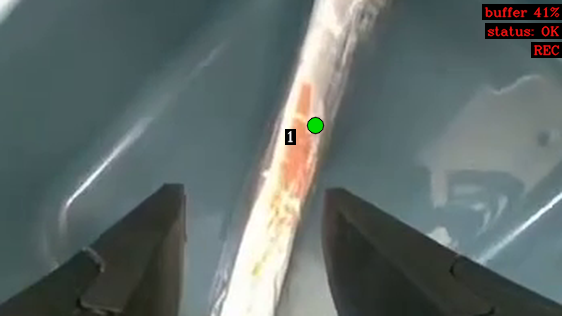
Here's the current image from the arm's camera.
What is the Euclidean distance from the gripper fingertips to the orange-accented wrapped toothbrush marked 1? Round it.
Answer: 2 in.
